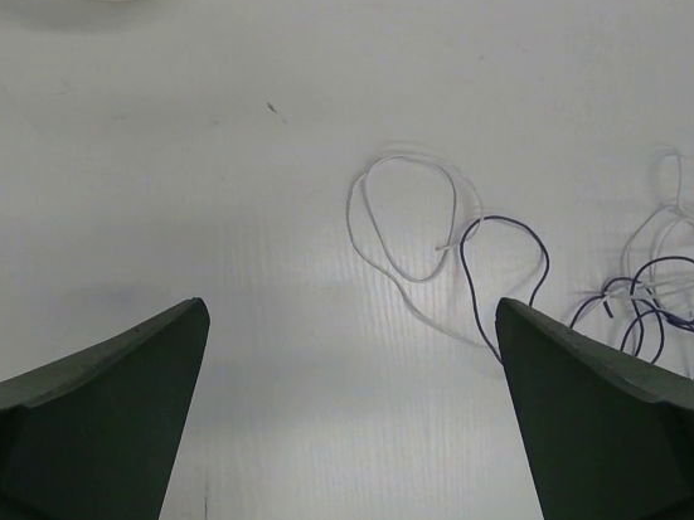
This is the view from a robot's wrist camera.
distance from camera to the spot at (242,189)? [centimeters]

28.3 cm

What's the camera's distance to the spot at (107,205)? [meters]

0.274 m

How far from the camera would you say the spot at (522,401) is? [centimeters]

12.8 cm

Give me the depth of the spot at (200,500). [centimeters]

27.5 cm

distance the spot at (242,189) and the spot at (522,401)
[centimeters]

20.3 cm

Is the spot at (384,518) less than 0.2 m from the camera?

no

